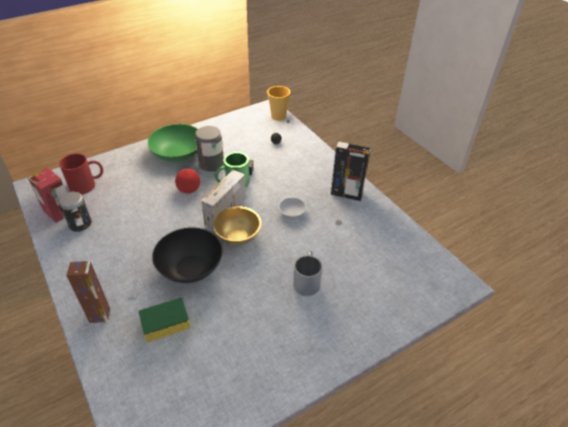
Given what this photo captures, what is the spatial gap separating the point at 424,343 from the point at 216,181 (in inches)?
45.55

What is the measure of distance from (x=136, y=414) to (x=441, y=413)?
1275mm

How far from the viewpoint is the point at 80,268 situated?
1.017 metres

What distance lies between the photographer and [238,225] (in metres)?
1.360

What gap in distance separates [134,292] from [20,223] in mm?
1662

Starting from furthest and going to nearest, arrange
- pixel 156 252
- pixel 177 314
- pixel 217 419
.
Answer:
pixel 156 252 → pixel 177 314 → pixel 217 419

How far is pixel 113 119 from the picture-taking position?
1.791m

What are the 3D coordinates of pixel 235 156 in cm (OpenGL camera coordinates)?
(-14.7, 17.4, -147.4)

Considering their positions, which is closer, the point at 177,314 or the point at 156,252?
the point at 177,314

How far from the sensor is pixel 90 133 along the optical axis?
5.812 ft

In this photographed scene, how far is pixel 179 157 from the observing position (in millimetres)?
1511

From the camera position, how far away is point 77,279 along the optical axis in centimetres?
101.6

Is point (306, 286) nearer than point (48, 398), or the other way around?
point (306, 286)

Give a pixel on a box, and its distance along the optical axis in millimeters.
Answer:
[350,171], 1384 millimeters

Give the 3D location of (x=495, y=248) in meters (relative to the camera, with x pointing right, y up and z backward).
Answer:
(1.054, -0.174, -2.424)

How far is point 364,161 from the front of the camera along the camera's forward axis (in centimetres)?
134.5

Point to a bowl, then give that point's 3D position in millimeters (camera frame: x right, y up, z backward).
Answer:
[174,142], at (-373, 242, -1636)

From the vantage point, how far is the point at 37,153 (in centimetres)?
170.8

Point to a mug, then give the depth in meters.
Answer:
[79, 175], 1.405 meters

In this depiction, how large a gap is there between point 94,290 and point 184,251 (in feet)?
0.942
